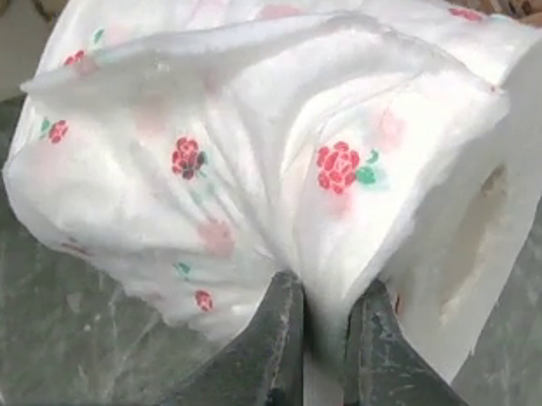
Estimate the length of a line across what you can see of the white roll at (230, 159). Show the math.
Physical size ≈ 13.4 cm
Opposite edges: (25, 103), (523, 241)
Apparent size = √((523 − 25)² + (241 − 103)²) = 517 px
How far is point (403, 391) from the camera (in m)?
0.083
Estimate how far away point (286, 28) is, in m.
0.136
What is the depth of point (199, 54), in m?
0.139
